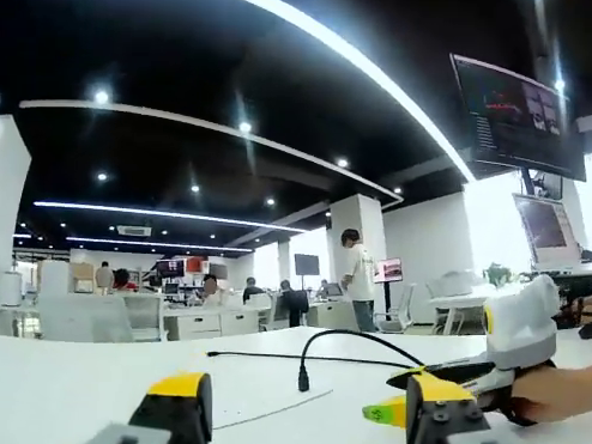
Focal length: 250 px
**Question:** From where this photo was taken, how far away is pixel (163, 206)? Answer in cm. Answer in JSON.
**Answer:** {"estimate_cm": 490}

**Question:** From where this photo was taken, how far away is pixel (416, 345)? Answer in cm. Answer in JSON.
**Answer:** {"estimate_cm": 55}

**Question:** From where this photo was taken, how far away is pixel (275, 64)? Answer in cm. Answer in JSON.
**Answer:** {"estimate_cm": 210}

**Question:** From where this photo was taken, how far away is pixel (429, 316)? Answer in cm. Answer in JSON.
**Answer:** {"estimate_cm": 439}

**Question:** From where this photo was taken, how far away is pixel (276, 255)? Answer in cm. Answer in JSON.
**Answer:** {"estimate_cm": 661}

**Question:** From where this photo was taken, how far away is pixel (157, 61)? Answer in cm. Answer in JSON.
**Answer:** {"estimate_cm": 178}

